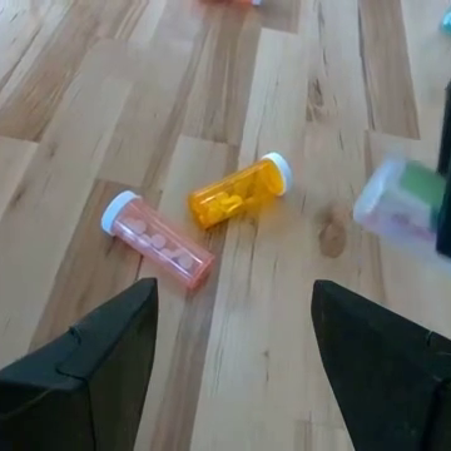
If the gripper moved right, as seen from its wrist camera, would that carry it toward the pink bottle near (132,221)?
No.

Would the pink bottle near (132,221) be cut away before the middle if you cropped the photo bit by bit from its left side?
Yes.

